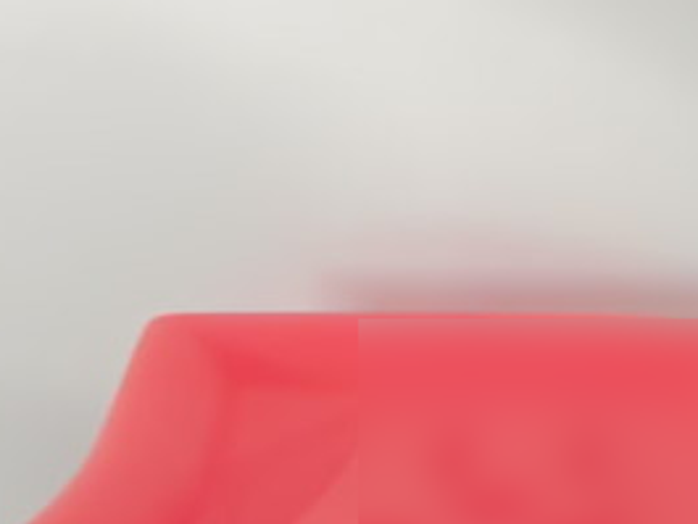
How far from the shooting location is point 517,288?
0.426 feet

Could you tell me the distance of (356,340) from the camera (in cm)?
10.4

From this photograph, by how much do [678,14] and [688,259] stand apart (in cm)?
2.3

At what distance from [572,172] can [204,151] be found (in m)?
0.035

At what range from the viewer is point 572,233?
128 millimetres

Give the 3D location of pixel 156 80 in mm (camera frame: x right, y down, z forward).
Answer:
(-18, -17, 129)

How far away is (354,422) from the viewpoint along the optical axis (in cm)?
9.7

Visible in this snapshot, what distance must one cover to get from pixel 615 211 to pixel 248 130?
0.036m

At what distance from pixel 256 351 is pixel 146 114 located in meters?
0.035

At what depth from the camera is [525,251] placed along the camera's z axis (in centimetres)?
12.9

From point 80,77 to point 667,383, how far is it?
0.205 feet

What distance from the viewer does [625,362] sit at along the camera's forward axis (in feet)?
0.336

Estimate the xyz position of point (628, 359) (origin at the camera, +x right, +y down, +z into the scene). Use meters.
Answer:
(0.022, 0.008, 0.103)

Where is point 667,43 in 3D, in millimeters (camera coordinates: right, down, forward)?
(30, -20, 123)

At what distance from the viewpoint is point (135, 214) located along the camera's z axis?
13.2 centimetres

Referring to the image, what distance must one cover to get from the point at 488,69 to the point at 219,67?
0.082ft

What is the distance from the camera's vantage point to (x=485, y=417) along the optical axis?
0.319ft

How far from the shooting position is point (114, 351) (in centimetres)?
13.5
